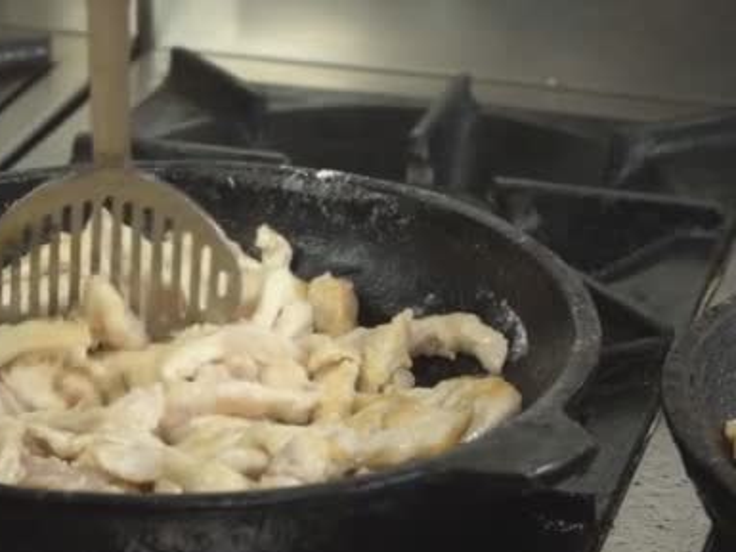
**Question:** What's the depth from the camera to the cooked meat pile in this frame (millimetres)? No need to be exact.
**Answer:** About 1019 millimeters.

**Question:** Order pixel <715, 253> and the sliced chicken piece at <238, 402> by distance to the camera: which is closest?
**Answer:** The sliced chicken piece at <238, 402> is in front.

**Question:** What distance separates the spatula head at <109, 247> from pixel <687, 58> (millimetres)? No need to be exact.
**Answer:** It's about 447 millimeters.

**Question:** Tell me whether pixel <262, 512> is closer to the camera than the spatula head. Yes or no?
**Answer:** yes

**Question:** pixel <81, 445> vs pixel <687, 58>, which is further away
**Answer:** Pixel <687, 58> is deeper.

